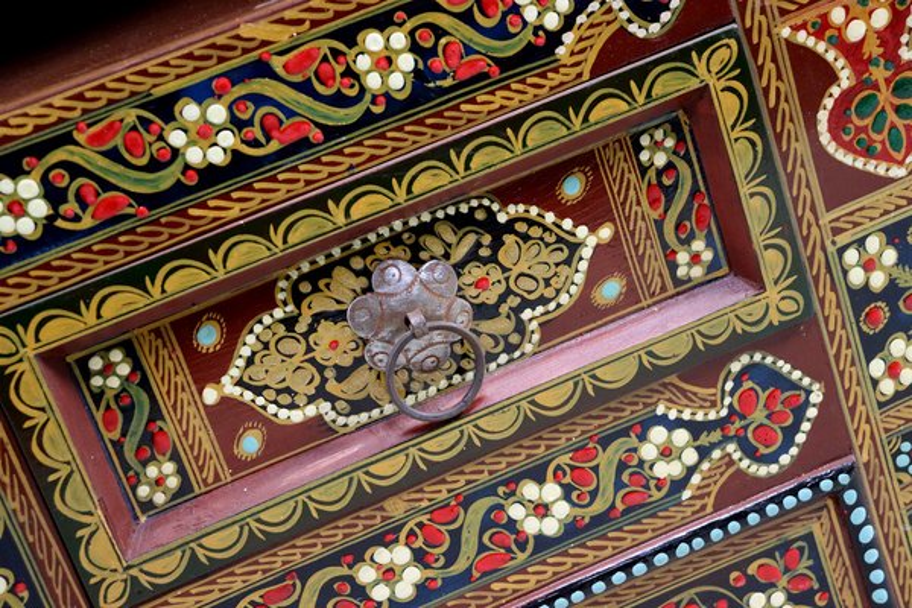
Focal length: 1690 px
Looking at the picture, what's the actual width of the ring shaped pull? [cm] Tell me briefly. Close to 3.4 cm.
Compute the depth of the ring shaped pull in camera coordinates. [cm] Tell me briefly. Depth: 54.3 cm.
